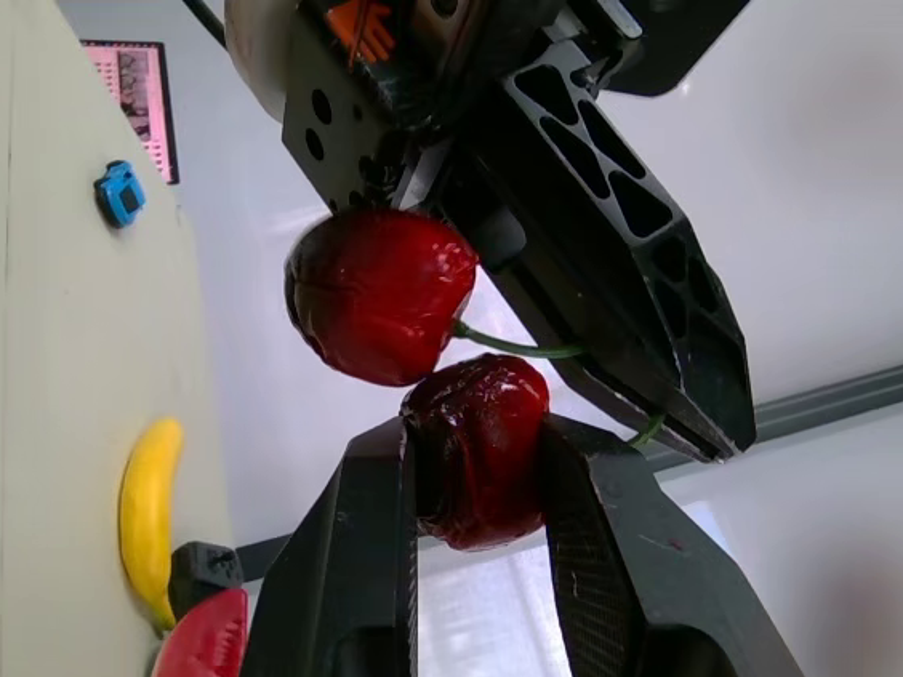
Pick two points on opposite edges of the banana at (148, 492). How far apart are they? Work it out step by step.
True size ≈ 14.3 cm
Edges: (144, 605), (152, 422)
Apparent size = √((152 - 144)² + (605 - 422)²) = 183 px
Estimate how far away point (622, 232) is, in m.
0.093
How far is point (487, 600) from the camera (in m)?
0.787
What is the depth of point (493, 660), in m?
0.759
